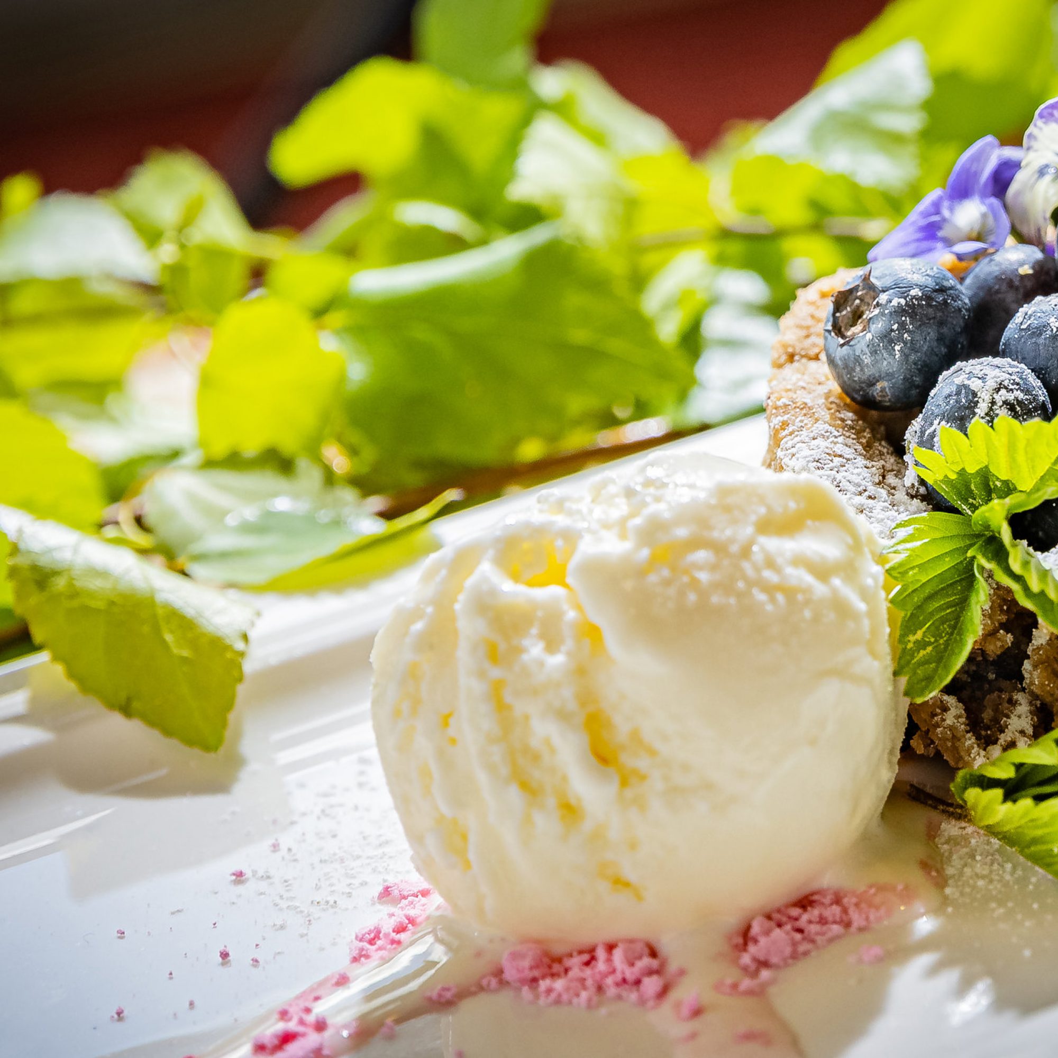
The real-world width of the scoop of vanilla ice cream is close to 5 cm.
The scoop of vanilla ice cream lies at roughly 20 cm from the camera.
